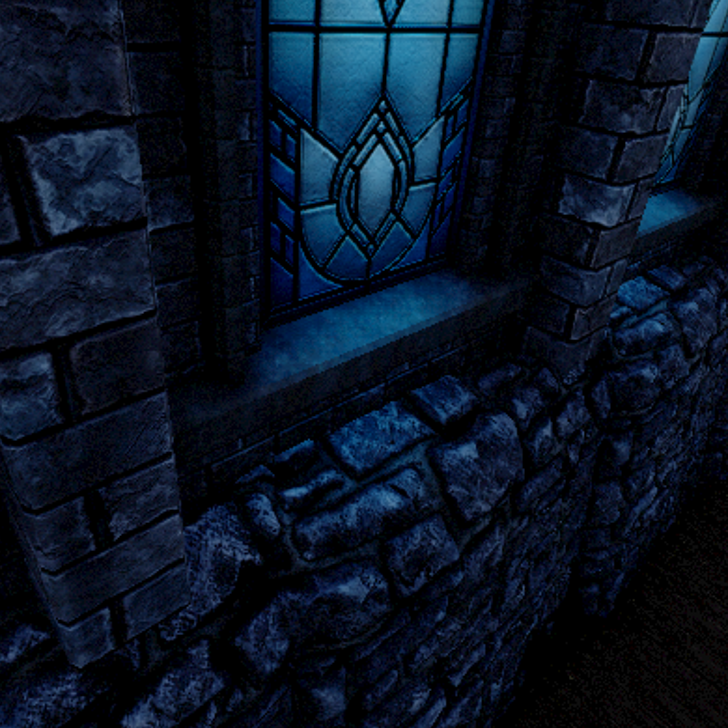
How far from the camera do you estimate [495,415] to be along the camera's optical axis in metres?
3.53

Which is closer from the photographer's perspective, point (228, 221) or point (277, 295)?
point (228, 221)

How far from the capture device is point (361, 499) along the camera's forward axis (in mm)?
2916

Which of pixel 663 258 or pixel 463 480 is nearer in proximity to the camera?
pixel 463 480

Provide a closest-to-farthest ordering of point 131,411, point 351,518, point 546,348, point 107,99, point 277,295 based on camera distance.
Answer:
point 107,99
point 131,411
point 277,295
point 351,518
point 546,348

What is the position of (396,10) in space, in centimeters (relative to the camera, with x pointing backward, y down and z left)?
(-227, -137, -13)

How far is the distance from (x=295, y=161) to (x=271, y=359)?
797 mm

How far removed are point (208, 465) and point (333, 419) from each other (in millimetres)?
718

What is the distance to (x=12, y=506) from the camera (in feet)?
5.98

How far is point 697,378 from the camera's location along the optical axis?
5383 millimetres

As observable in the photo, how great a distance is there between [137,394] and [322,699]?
6.83ft

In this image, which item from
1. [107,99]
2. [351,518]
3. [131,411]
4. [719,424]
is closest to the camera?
[107,99]

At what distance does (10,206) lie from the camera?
1212mm

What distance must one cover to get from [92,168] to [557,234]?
9.24 ft

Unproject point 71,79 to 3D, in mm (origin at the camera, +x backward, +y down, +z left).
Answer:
(-1183, -580, 595)

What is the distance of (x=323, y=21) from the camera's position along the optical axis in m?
2.08

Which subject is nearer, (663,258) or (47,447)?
(47,447)

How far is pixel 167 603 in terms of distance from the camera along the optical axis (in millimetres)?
2133

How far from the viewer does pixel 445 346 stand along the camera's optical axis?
11.5ft

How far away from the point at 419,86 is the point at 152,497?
1.96 metres

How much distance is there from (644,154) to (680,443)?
3683 mm

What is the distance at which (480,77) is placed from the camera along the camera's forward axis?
109 inches

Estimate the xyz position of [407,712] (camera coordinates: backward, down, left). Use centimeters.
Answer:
(-350, 199, -25)
